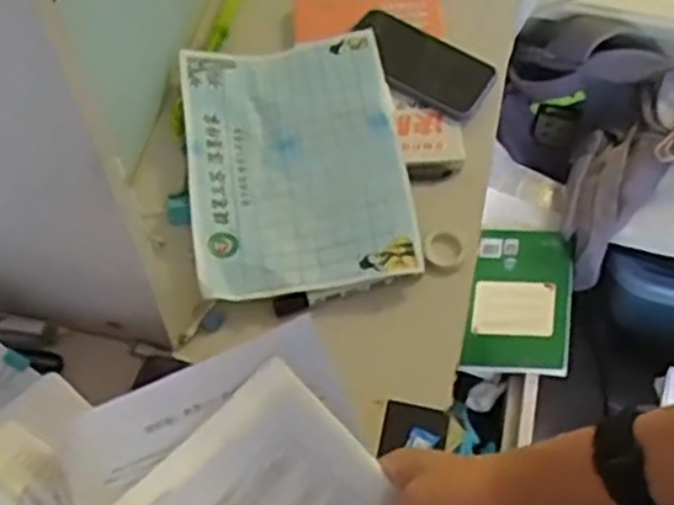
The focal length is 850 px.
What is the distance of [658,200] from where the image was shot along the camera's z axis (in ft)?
3.975

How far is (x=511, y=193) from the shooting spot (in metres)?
1.371

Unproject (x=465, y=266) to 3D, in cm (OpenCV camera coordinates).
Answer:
(12.3, 1.4, 80.7)

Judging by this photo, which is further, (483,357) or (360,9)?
(483,357)

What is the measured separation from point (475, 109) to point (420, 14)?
0.140 metres

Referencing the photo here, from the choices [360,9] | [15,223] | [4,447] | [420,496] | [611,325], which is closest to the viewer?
[420,496]

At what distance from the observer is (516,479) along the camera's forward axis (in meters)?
0.520

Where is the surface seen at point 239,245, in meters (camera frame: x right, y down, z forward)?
(-0.090, -0.006, 0.786)

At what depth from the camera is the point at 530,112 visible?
1.400 metres

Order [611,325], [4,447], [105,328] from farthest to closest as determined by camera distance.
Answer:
1. [611,325]
2. [105,328]
3. [4,447]

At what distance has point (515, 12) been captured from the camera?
4.363 ft

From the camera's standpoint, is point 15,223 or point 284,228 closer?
point 15,223

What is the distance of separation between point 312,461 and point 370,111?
0.389m

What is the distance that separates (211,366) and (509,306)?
771 millimetres

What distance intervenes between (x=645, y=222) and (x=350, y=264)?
1.987 feet

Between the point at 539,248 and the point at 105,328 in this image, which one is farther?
the point at 539,248

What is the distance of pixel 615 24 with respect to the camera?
51.79 inches

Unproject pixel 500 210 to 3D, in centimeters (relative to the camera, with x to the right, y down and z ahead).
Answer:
(26.6, -6.9, 136.6)

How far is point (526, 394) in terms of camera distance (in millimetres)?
1282

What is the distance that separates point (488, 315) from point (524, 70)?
401mm

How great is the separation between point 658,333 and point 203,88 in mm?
919

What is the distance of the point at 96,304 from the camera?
0.712 meters

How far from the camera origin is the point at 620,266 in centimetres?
128.7
